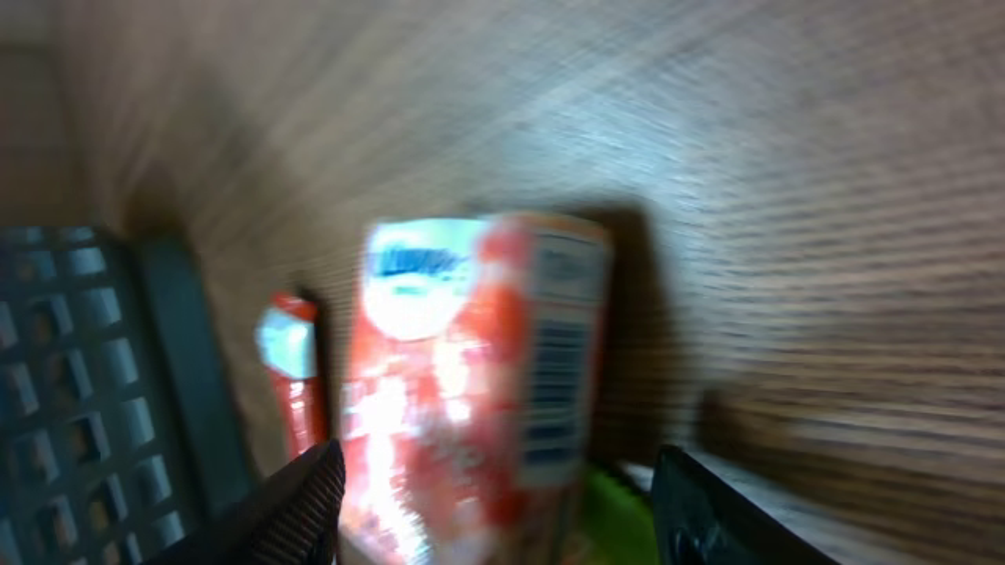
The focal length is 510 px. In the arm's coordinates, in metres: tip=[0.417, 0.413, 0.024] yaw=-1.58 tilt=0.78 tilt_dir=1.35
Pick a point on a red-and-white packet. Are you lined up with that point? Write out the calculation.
Red-and-white packet: at (482, 291)
Spot straight below the gripper: (496, 468)
Gap right in the image ~ -0.005 m
Gap up in the image ~ 0.033 m
Image right, in the arm's axes = (cos(yaw), sin(yaw)) = (cos(-1.58), sin(-1.58)) = (-0.009, -1.000)
Image up, in the arm's axes = (-sin(yaw), cos(yaw)) = (1.000, -0.009)
Move = gap right * image right + gap up * image up = -0.005 * (-0.009, -1.000) + 0.033 * (1.000, -0.009) = (0.033, 0.005) m
New position = tip + move = (0.417, 0.413) + (0.033, 0.005) = (0.450, 0.418) m
Distance to move = sqrt(0.033**2 + 0.005**2) = 0.033 m
Lined up (within 0.02 m)? 0.033 >= 0.02, so no
